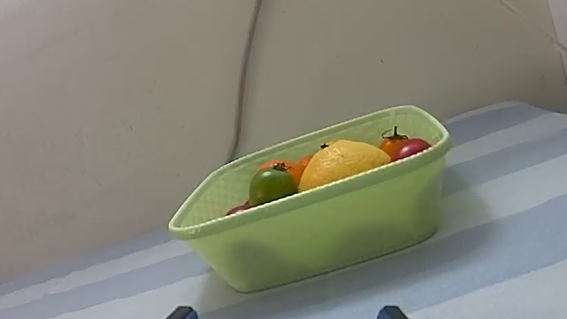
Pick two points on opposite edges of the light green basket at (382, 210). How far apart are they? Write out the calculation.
Physical size ≈ 15.0 cm
Opposite edges: (190, 244), (444, 162)
Apparent size = √((444 − 190)² + (244 − 162)²) = 267 px
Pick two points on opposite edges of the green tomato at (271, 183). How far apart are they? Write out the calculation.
Physical size ≈ 2.9 cm
Opposite edges: (249, 191), (292, 177)
Apparent size = √((292 − 249)² + (191 − 177)²) = 45 px
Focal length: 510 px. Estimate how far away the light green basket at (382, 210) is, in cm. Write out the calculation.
Distance = focal length × physical size ÷ apparent size = 510 × 15.0 ÷ 267 = 28.7 cm
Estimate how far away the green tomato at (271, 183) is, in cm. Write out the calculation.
Distance = focal length × physical size ÷ apparent size = 510 × 2.9 ÷ 45 = 32.9 cm
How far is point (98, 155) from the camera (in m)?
0.55
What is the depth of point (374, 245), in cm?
28.7
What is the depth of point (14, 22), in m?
0.50
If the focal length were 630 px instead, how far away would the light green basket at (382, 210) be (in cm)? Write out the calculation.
Distance = focal length × physical size ÷ apparent size = 630 × 15.0 ÷ 267 = 35.4 cm
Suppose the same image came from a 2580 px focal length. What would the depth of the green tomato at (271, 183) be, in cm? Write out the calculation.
Distance = focal length × physical size ÷ apparent size = 2580 × 2.9 ÷ 45 = 166.3 cm
